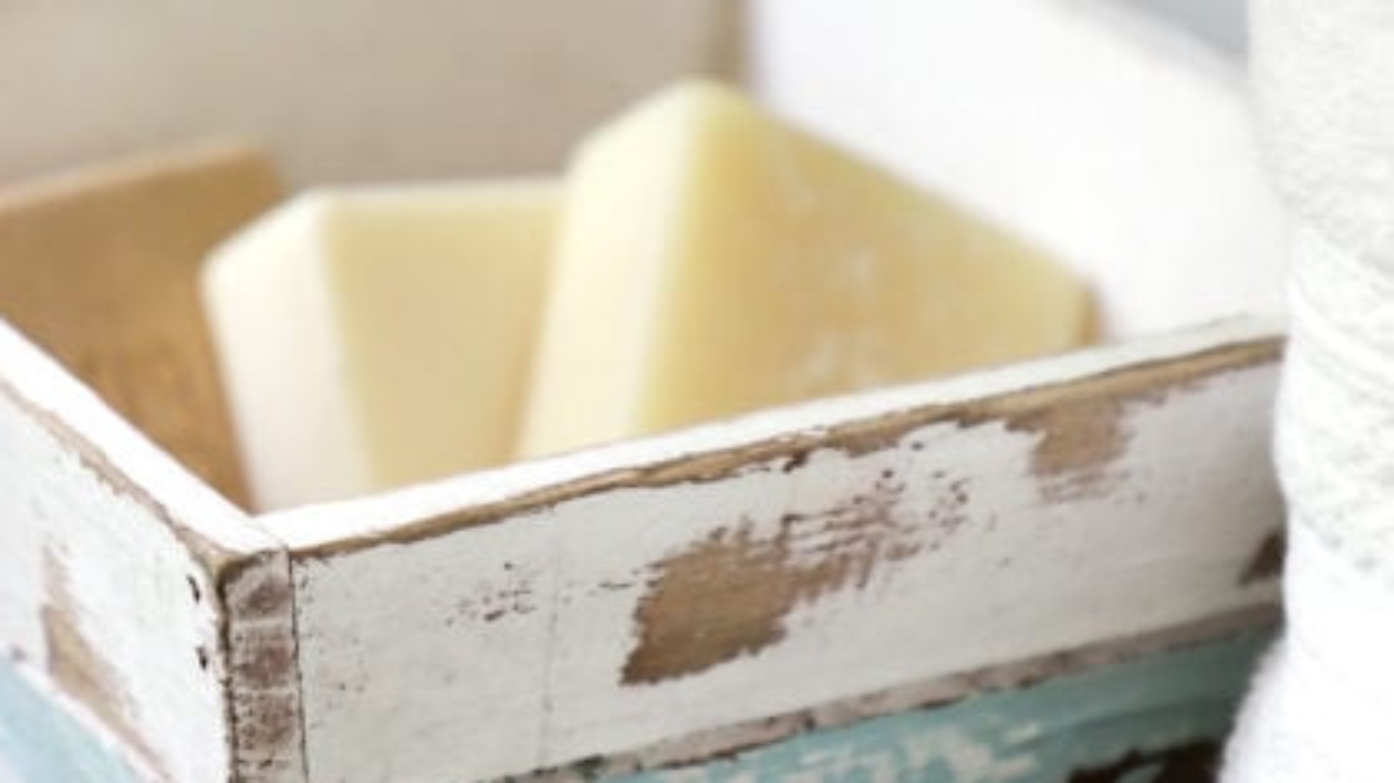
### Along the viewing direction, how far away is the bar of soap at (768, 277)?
Approx. 86.9cm

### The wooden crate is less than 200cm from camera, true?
Yes

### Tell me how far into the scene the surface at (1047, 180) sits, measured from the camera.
Approx. 92.7cm

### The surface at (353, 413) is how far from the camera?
Approx. 86.5cm

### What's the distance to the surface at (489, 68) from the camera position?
Approx. 99.4cm

